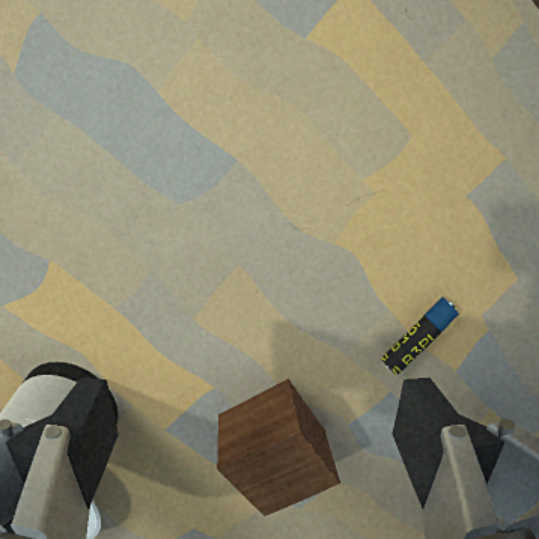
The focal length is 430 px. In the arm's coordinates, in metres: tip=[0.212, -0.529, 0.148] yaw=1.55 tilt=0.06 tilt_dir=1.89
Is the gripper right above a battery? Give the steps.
Battery: pixel (420, 336)
Spot straight below the gripper: (244, 291)
Gap right in the image ≈ 0.097 m
Gap up in the image ≈ -0.025 m
Image right, in the arm's axes = (cos(yaw), sin(yaw)) = (cos(1.55), sin(1.55)) = (0.021, 1.000)
Image up, in the arm's axes = (-sin(yaw), cos(yaw)) = (-1.000, 0.021)
Move = gap right * image right + gap up * image up = 0.097 * (0.021, 1.000) + (-0.025) * (-1.000, 0.021) = (0.027, 0.096) m
New position = tip + move = (0.212, -0.529) + (0.027, 0.096) = (0.239, -0.433) m
Distance to move = sqrt(0.027^2 + 0.096^2) = 0.100 m
Lined up (within 0.02 m)? 0.100 >= 0.02, so no
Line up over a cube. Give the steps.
Cube: pixel (274, 449)
Spot straight below the gripper: (244, 291)
Gap right in the image ≈ 0.012 m
Gap up in the image ≈ -0.066 m
Image right, in the arm's axes = (cos(yaw), sin(yaw)) = (cos(1.55), sin(1.55)) = (0.021, 1.000)
Image up, in the arm's axes = (-sin(yaw), cos(yaw)) = (-1.000, 0.021)
Move = gap right * image right + gap up * image up = 0.012 * (0.021, 1.000) + (-0.066) * (-1.000, 0.021) = (0.066, 0.011) m
New position = tip + move = (0.212, -0.529) + (0.066, 0.011) = (0.278, -0.518) m
Distance to move = sqrt(0.066^2 + 0.011^2) = 0.067 m
Already lined up (within 0.02 m)? 0.067 >= 0.02, so no
